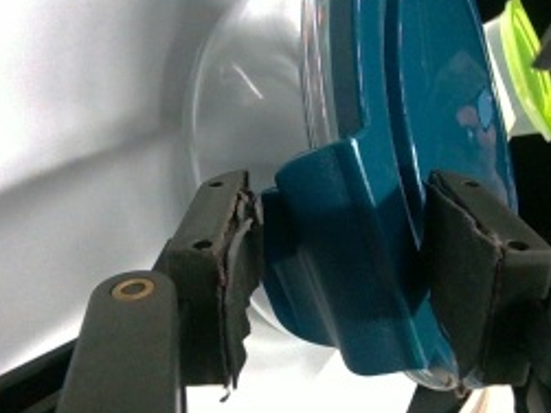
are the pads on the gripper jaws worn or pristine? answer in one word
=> worn
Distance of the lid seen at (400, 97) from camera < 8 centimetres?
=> No.
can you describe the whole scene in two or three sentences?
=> two dark grey gripper jaws with worn, ragged pads sit on either side of a teal plastic tab, which looks like part of a container lid with a clear body next to it. on the left is a smooth silvery-white surface with soft shadows. in the top right corner there's part of a pale container with a bright lime green rim or lid.
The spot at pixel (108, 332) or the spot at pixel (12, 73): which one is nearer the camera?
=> spot at pixel (108, 332)
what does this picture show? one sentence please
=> a close-up of a gripper's two dark jaws around the tab of a glossy teal piece of plastic, with a shiny pale surface on the left.
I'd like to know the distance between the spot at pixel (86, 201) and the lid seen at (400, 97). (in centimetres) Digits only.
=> 8
